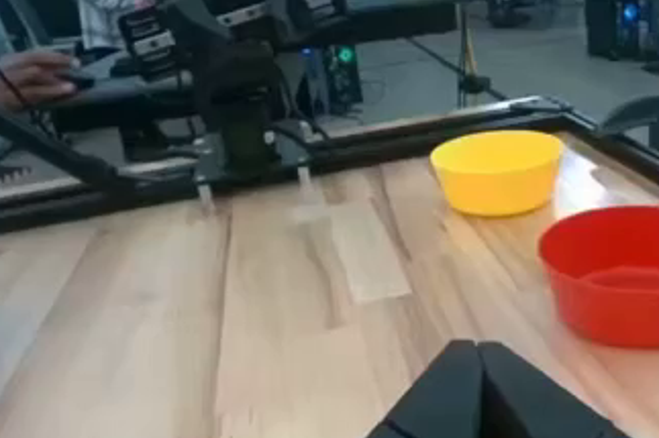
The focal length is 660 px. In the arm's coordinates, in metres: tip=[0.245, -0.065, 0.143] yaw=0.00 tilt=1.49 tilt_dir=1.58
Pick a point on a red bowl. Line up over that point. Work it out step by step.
Red bowl: pixel (639, 259)
Going straight down, the gripper lands: below the picture
Offset right in the picture ≈ 0.121 m
Offset up in the picture ≈ 0.312 m
Picture right, in the arm's axes = (cos(yaw), sin(yaw)) = (cos(0.00), sin(0.00)) = (1.000, 0.000)
Picture up, in the arm's axes = (-sin(yaw), cos(yaw)) = (0.000, 1.000)
Move = offset right * picture right + offset up * picture up = 0.121 * (1.000, 0.000) + 0.312 * (0.000, 1.000) = (0.121, 0.312) m
Goal = tip + move = (0.245, -0.065) + (0.121, 0.312) = (0.366, 0.247) m
Length of the move = sqrt(0.121^2 + 0.312^2) = 0.335 m
Lined up already (within 0.02 m)? 0.335 >= 0.02, so no
